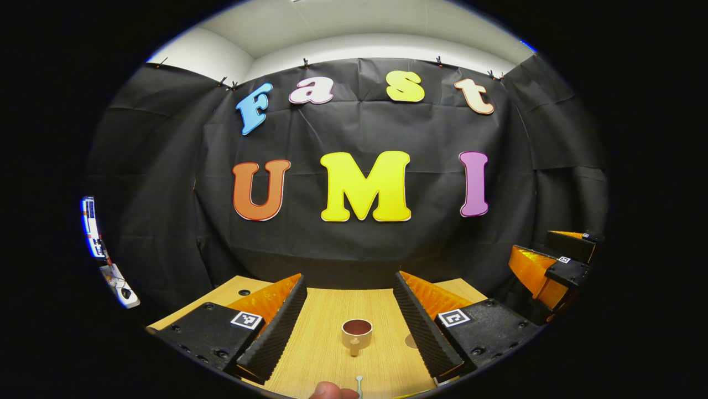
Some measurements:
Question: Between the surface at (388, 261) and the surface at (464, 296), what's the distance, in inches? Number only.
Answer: 14.2

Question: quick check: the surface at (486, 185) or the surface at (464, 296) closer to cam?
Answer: surface at (464, 296)

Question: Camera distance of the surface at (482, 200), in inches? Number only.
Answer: 22.9

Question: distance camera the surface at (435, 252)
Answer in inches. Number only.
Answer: 25.1

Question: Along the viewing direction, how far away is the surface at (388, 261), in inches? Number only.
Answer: 25.4

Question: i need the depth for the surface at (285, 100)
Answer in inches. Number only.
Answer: 27.4

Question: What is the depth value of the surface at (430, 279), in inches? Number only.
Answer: 25.4

